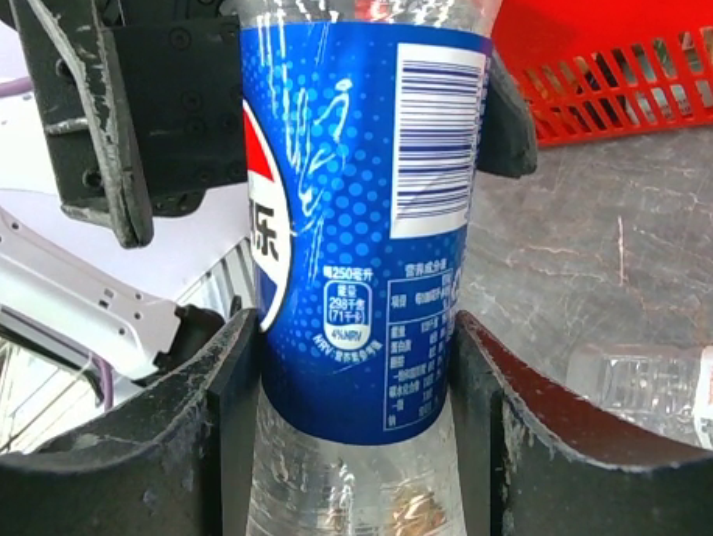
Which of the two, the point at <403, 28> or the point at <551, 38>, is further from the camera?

the point at <551, 38>

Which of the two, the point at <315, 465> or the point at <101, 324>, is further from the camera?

the point at <101, 324>

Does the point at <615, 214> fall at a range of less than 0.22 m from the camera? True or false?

false

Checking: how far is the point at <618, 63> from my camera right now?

0.463 m

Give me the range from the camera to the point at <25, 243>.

0.465 m

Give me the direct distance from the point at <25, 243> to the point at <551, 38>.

0.431 m

